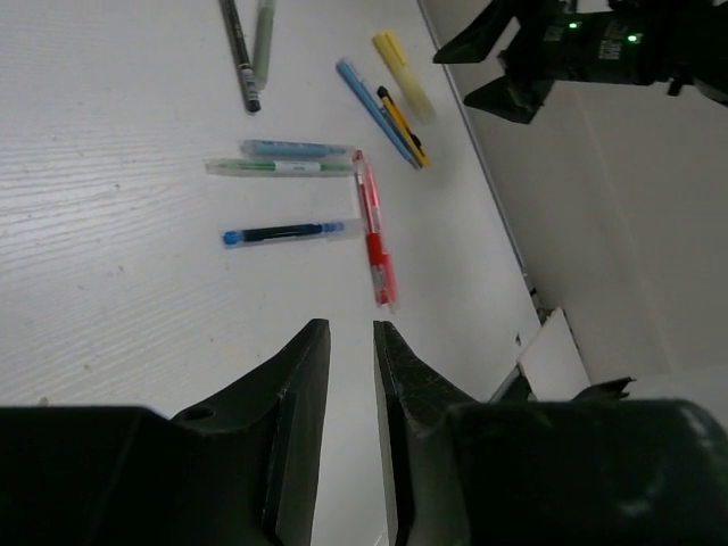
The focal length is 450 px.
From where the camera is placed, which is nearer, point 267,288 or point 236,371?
point 236,371

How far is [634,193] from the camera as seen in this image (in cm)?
59.6

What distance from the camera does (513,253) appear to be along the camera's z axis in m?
0.637

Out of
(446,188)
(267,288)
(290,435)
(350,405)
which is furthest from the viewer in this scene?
(446,188)

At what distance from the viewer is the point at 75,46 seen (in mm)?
264

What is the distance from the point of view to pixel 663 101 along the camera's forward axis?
544 mm

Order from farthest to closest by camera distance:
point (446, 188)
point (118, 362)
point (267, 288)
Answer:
point (446, 188), point (267, 288), point (118, 362)

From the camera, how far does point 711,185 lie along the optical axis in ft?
1.781

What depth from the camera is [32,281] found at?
0.221 meters

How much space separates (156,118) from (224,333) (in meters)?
0.148

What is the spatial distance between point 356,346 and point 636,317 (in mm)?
489

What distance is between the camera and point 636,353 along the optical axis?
0.662 metres

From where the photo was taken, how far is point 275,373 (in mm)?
95

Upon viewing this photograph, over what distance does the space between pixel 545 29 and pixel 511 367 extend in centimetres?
36.9

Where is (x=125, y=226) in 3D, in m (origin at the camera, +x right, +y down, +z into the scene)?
(-0.142, -0.031, 0.260)

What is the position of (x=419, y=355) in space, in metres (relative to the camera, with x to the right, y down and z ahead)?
(0.050, 0.073, 0.428)

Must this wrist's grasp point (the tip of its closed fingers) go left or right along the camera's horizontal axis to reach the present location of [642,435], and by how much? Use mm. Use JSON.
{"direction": "right", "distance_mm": 26}

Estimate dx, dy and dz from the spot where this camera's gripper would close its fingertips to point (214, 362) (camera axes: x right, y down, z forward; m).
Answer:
(-0.091, 0.036, 0.131)

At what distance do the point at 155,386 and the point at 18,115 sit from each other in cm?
16.2

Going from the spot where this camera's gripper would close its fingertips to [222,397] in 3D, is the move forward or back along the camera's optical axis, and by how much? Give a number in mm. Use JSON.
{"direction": "back", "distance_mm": 66}

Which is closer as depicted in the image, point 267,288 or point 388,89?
point 267,288

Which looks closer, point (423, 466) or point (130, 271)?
point (423, 466)

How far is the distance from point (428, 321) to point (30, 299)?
1.074 feet

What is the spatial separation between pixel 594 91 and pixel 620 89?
31 millimetres

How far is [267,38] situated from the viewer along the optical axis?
371 millimetres

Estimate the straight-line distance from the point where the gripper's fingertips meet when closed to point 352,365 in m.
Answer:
0.220

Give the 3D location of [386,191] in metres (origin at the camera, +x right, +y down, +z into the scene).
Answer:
(0.019, -0.089, 0.452)
